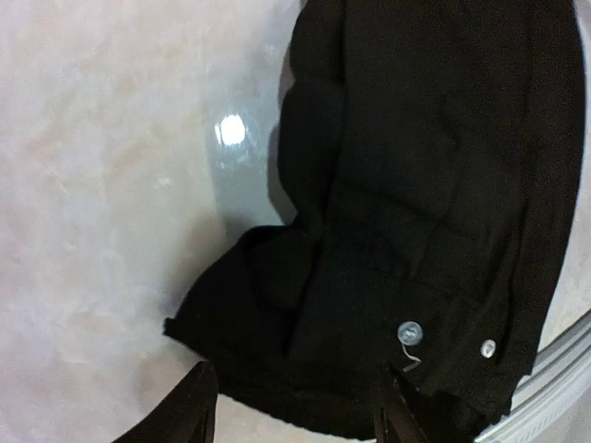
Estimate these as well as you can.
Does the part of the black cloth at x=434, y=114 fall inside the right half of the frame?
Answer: yes
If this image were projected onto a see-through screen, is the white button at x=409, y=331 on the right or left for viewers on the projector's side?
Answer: right
